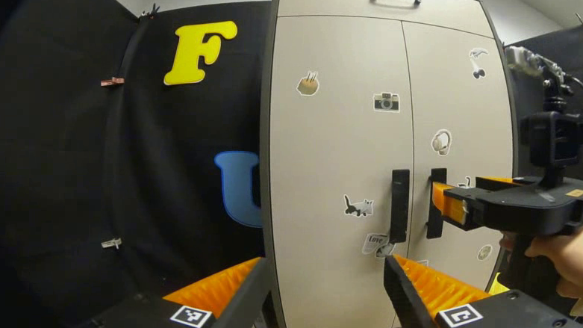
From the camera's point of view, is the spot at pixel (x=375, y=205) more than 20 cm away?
Yes.

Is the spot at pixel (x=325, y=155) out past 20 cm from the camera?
Yes.

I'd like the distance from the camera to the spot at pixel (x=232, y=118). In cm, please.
81.7 cm.

